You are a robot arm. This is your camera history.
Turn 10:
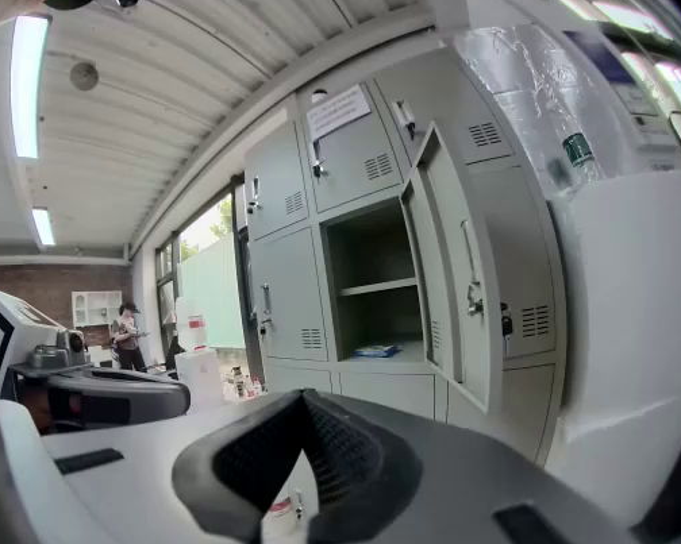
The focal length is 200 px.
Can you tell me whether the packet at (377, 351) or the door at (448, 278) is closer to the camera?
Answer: The door
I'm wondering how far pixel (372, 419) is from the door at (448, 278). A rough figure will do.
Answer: About 33 cm
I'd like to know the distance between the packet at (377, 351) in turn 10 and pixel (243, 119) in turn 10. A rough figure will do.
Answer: About 191 cm
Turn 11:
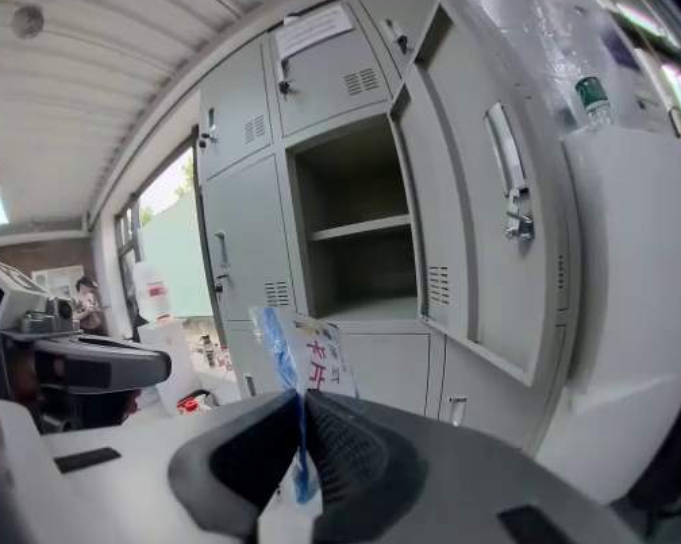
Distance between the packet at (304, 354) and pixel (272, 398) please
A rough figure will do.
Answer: About 3 cm
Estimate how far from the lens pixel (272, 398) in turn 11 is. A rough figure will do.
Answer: About 9 cm
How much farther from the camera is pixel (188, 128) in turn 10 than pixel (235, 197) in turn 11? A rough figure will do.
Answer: 90 cm
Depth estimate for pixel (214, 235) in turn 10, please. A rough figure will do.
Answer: About 210 cm
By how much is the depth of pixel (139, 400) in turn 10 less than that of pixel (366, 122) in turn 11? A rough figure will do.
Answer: 31 cm
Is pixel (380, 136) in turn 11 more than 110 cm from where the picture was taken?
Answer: No
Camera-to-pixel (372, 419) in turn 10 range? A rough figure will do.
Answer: About 7 cm
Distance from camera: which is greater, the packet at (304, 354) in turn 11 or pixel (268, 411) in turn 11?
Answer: The packet at (304, 354) in turn 11
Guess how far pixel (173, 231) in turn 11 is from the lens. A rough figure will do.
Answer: About 169 cm
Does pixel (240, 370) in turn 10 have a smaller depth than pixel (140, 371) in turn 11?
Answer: No
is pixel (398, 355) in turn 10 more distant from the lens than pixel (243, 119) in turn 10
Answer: No
